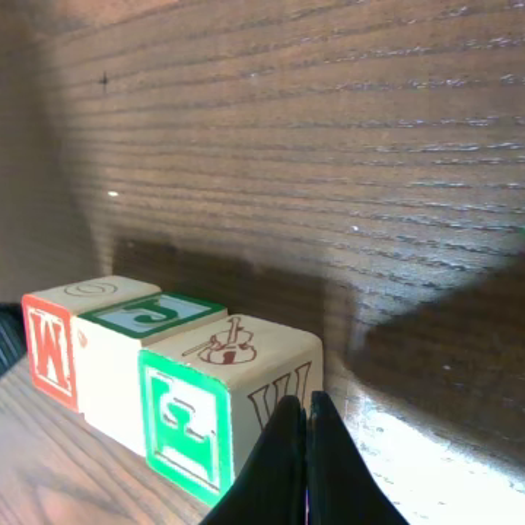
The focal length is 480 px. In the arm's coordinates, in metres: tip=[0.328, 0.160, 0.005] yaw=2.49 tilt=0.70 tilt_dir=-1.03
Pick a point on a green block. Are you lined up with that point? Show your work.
Green block: pixel (185, 420)
Where the gripper would land, going straight down: (342, 402)
Offset right in the picture ≈ -0.019 m
Offset up in the picture ≈ 0.002 m
Picture right, in the arm's axes = (cos(yaw), sin(yaw)) = (cos(2.49), sin(2.49)) = (-0.795, 0.606)
Picture up, in the arm's axes = (-sin(yaw), cos(yaw)) = (-0.606, -0.795)
Move = offset right × picture right + offset up × picture up = -0.019 × (-0.795, 0.606) + 0.002 × (-0.606, -0.795) = (0.014, -0.013) m
Goal = tip + move = (0.328, 0.160) + (0.014, -0.013) = (0.342, 0.147) m
Distance to move = √(0.014² + (-0.013)²) = 0.019 m
Lined up (within 0.02 m)? 0.019 < 0.02, so yes
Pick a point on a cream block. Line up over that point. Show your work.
Cream block: pixel (107, 382)
Where the gripper would land, going straight down: (342, 402)
Offset right in the picture ≈ -0.047 m
Offset up in the picture ≈ 0.002 m
Picture right, in the arm's axes = (cos(yaw), sin(yaw)) = (cos(2.49), sin(2.49)) = (-0.795, 0.606)
Picture up, in the arm's axes = (-sin(yaw), cos(yaw)) = (-0.606, -0.795)
Move = offset right × picture right + offset up × picture up = -0.047 × (-0.795, 0.606) + 0.002 × (-0.606, -0.795) = (0.036, -0.030) m
Goal = tip + move = (0.328, 0.160) + (0.036, -0.030) = (0.364, 0.130) m
Distance to move = √(0.036² + (-0.030)²) = 0.047 m
Already lined up (within 0.02 m)? 0.047 ≥ 0.02, so no
